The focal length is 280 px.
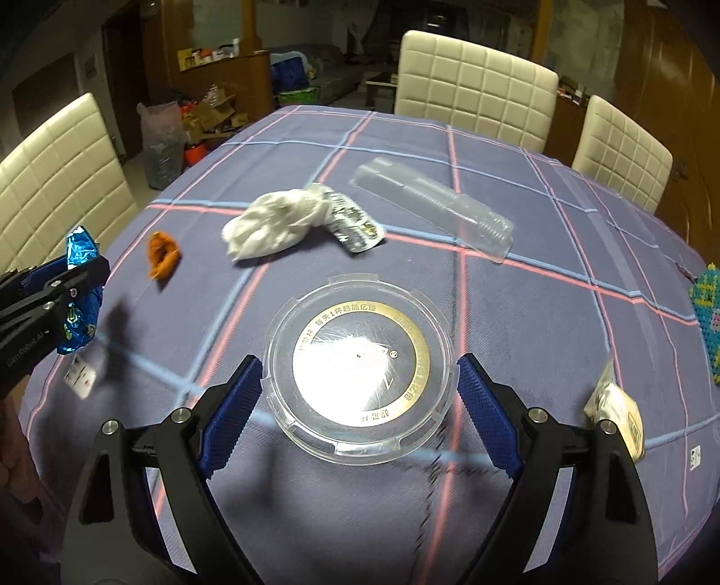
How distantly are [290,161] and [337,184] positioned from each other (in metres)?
0.087

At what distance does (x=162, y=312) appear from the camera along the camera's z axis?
168 millimetres

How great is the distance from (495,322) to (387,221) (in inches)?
4.96

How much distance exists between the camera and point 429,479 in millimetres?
116

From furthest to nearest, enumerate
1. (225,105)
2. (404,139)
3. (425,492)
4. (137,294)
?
(225,105), (404,139), (137,294), (425,492)

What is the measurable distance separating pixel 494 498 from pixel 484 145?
489 millimetres

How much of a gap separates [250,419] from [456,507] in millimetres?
121

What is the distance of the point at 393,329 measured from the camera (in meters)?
0.117

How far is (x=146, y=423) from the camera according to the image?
11.8cm

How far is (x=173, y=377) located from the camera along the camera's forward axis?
0.459 feet

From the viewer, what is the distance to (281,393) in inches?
3.98

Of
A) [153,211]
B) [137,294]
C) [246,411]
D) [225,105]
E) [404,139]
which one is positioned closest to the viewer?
[246,411]

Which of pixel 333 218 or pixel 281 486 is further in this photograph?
pixel 333 218

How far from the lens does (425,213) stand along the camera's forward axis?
24.3 cm

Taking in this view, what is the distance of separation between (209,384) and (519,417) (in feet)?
0.515

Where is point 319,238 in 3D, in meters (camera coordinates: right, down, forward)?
(-0.033, -0.041, 0.222)

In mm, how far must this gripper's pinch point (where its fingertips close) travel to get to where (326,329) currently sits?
27

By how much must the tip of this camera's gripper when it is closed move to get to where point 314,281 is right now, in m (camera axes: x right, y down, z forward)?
(-0.033, -0.042, 0.065)

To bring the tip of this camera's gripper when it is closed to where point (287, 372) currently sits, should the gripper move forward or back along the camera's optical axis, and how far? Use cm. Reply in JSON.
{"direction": "back", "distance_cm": 2.3}

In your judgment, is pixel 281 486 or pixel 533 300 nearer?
pixel 281 486

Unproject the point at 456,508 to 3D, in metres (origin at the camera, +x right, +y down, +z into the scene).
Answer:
(0.050, 0.115, 0.104)

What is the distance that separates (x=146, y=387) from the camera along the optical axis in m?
0.132

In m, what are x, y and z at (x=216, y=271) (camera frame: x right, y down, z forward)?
(-0.112, -0.014, 0.196)

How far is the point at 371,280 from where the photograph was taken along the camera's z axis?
13.2cm

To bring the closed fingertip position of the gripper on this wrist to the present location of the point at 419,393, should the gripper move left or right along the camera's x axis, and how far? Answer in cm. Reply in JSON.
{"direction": "right", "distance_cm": 2.2}

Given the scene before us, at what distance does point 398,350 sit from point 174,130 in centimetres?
238.0

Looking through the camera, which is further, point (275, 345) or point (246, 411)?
point (275, 345)
